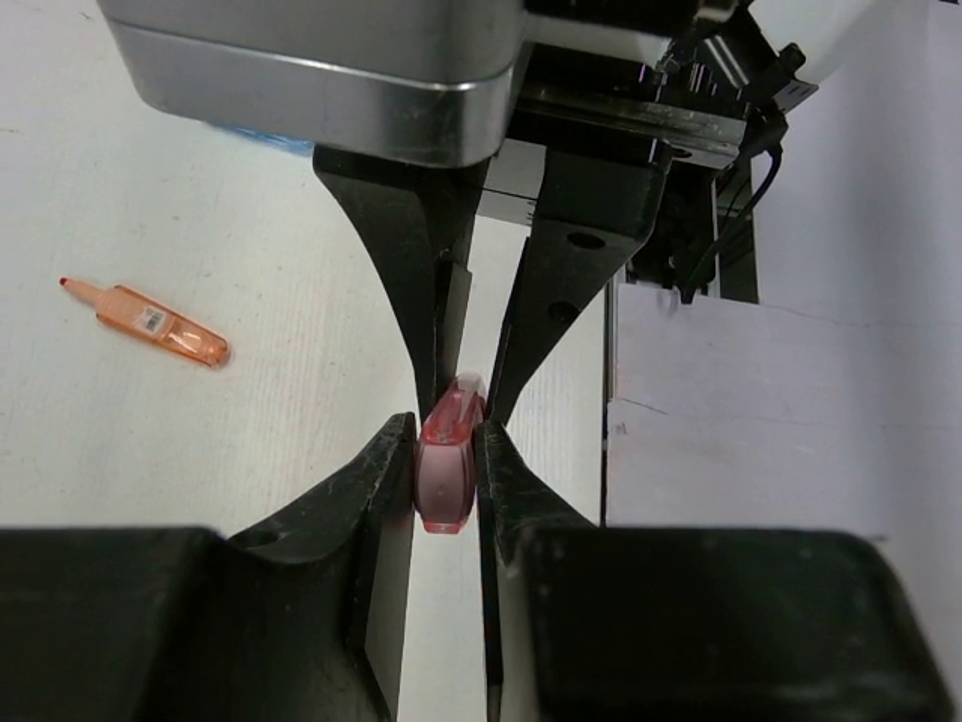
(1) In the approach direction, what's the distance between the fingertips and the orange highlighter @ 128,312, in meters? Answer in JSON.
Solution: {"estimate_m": 0.183}
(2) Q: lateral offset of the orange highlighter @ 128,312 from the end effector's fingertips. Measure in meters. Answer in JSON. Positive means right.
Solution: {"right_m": -0.216}
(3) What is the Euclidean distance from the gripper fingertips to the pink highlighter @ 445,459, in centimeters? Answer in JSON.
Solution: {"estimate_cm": 1.9}
